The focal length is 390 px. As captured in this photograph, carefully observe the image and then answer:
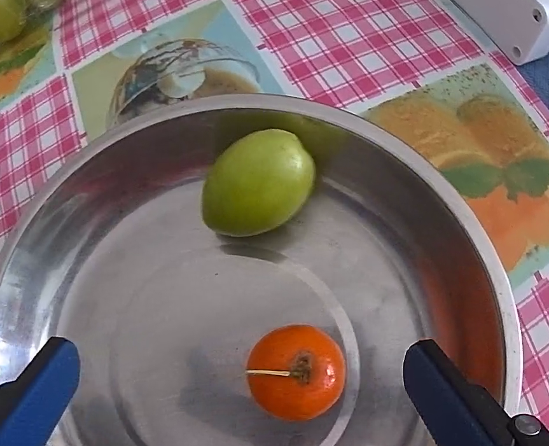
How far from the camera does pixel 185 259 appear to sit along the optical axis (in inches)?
7.09

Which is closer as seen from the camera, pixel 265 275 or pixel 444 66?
pixel 265 275

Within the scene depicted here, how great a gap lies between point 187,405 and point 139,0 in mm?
268

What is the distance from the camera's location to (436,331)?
0.154 meters

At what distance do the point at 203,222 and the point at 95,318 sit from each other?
73 mm

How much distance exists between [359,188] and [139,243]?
108 mm

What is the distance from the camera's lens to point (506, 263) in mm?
163

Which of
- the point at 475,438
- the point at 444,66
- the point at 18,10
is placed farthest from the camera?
the point at 18,10

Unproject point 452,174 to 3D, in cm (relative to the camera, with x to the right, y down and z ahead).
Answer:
(9.0, -2.4, 18.1)

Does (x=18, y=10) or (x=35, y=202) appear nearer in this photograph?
(x=35, y=202)

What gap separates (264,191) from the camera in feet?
0.491

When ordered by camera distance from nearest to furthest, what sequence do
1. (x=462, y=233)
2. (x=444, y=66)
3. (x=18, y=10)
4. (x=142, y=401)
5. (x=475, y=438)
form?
(x=475, y=438)
(x=462, y=233)
(x=142, y=401)
(x=444, y=66)
(x=18, y=10)

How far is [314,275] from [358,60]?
0.126 metres

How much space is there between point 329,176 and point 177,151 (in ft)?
0.235

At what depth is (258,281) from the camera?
6.85 inches

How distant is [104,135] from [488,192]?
0.189 m

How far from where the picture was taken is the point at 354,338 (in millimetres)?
161

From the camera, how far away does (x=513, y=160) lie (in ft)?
0.587

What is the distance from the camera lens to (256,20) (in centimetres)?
22.4

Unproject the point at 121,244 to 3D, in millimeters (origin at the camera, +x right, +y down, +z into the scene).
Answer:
(-76, 11, 184)

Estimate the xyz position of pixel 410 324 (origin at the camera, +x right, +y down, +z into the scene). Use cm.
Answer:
(6.0, 4.4, 15.9)

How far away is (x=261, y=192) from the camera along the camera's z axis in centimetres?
14.9

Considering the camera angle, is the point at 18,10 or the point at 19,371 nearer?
the point at 19,371
